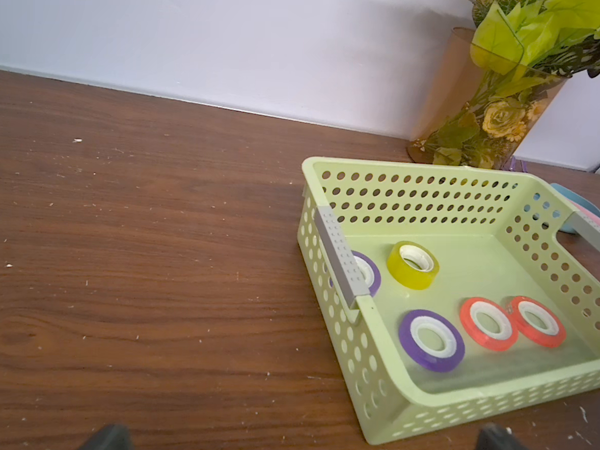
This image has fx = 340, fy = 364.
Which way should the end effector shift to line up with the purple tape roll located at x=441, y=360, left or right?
Right

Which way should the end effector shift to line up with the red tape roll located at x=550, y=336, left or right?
Right

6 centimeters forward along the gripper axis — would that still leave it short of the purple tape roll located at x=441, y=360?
Yes

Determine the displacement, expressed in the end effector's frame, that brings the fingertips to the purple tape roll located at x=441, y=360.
Right: 11.2 centimeters / down: 12.2 centimeters / forward: 14.6 centimeters

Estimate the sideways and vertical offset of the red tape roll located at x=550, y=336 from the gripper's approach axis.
Right: 23.9 centimeters / down: 14.3 centimeters

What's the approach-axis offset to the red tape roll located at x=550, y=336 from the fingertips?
Around 19.5 centimeters

